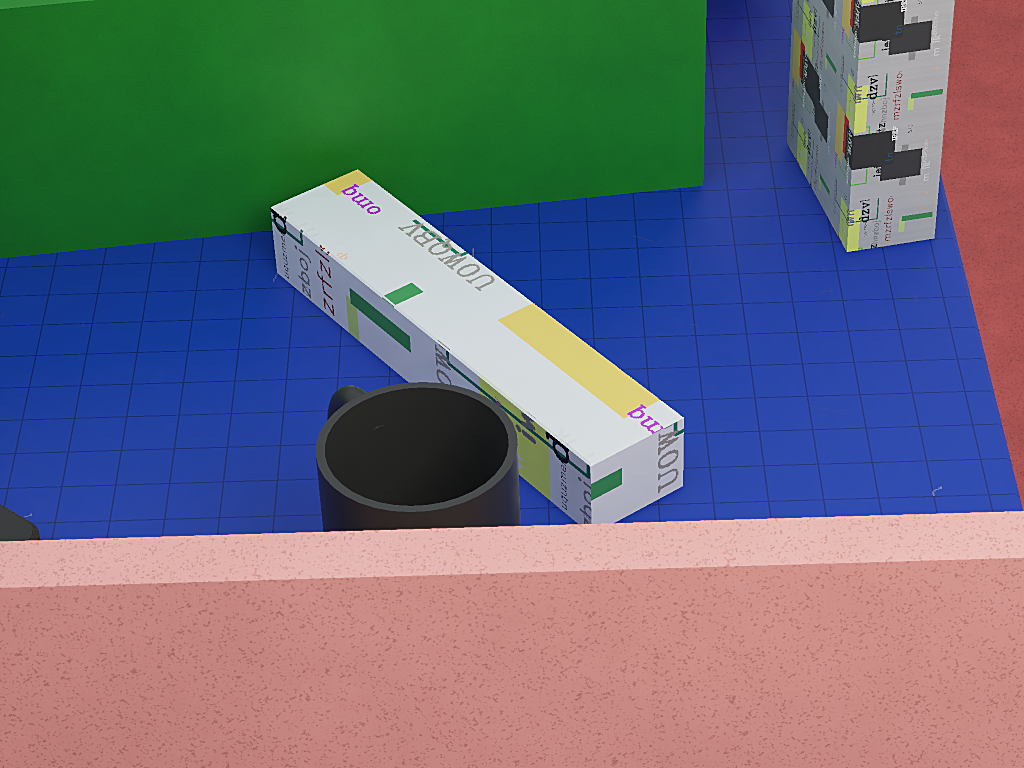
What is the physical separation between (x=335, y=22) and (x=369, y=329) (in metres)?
0.13

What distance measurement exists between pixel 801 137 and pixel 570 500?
25.1cm

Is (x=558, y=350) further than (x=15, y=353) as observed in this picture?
No

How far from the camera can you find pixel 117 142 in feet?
3.61

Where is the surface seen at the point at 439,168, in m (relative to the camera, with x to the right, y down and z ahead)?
(-0.031, -0.092, 1.130)

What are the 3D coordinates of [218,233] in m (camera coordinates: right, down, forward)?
(-0.126, -0.064, 1.135)

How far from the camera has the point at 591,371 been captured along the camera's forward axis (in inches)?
39.33

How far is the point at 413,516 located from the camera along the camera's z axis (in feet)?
2.81

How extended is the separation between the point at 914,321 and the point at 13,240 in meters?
0.38

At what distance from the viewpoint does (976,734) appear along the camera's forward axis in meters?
0.80

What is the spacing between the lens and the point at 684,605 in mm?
768

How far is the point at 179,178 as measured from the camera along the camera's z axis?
111.5 cm

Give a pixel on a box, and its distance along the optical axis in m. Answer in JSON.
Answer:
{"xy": [480, 346], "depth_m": 1.013}

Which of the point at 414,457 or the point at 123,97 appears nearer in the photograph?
the point at 414,457

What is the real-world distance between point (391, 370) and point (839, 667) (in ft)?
1.06

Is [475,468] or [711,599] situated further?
[475,468]

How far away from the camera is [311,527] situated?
0.99 metres

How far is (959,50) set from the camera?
2929 millimetres
